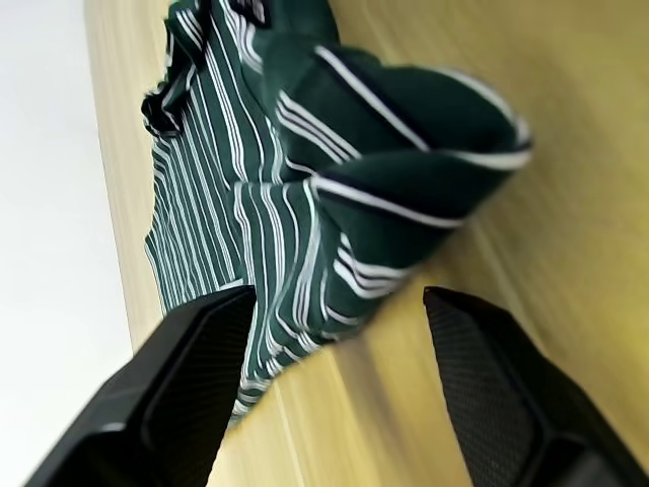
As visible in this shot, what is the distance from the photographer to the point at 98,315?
61.6cm

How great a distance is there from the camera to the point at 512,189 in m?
0.082

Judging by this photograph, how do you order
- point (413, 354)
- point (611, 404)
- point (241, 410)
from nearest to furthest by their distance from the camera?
point (611, 404) → point (413, 354) → point (241, 410)

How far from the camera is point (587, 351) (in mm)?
72

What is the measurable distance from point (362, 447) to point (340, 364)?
0.034 m

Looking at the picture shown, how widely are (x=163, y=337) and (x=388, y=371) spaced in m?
0.080

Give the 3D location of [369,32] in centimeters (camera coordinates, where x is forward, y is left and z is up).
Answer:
(11.2, -1.5, 8.4)

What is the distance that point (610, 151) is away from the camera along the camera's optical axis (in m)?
0.066

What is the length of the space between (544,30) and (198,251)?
25.1 cm

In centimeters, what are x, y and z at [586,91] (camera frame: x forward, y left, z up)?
(6.8, -5.8, 3.9)

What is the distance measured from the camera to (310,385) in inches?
6.06

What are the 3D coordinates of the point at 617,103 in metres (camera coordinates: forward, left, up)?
(0.064, -0.061, 0.034)

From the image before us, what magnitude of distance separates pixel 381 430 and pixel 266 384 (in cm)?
9.0

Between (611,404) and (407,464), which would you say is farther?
(407,464)

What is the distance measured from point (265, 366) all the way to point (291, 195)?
10.0cm

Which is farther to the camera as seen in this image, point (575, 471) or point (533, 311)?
point (533, 311)

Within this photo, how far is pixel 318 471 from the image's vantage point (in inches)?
5.99

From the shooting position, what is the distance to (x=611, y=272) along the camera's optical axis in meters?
0.068

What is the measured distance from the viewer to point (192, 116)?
9.51 inches

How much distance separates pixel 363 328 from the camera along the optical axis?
124 mm

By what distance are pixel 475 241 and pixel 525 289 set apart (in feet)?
0.060

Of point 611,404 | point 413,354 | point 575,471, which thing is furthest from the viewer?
point 413,354

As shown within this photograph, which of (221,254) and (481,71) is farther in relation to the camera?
(221,254)
